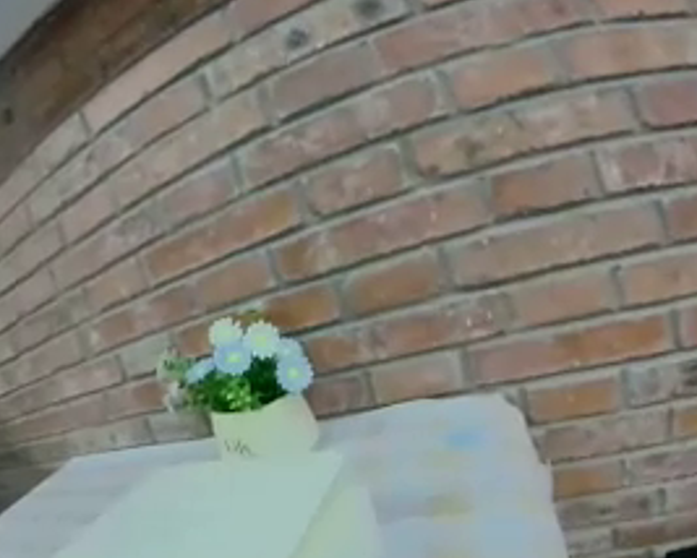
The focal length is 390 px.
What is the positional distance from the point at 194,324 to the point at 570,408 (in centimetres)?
48.4

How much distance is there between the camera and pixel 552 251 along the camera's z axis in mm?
424

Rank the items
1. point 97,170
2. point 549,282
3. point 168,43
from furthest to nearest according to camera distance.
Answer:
point 97,170 > point 168,43 > point 549,282

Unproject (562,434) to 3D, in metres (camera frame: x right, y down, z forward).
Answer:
(0.265, 0.169, 0.439)

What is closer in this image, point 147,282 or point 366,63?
point 366,63

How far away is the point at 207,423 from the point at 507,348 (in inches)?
16.50

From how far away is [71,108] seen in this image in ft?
1.622

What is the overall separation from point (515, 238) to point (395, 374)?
0.657 feet

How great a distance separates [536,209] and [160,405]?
56.1 cm

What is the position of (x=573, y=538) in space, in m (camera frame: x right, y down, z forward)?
(0.330, 0.327, 0.448)

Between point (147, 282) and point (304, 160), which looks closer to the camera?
point (304, 160)

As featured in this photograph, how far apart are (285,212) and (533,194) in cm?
26.5

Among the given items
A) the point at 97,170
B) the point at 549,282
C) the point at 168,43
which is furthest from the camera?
the point at 97,170

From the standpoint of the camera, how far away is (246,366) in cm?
35.4

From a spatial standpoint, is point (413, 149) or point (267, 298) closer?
point (413, 149)

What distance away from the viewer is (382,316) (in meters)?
0.465

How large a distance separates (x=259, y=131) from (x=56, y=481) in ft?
2.206

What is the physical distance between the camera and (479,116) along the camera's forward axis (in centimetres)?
42.2

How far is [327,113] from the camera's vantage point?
0.447 meters

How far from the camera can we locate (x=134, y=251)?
509 mm

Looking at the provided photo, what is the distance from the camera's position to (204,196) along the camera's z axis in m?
0.482

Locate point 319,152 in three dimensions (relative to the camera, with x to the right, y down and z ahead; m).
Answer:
(-0.029, -0.141, 0.453)

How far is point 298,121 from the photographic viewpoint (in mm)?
452
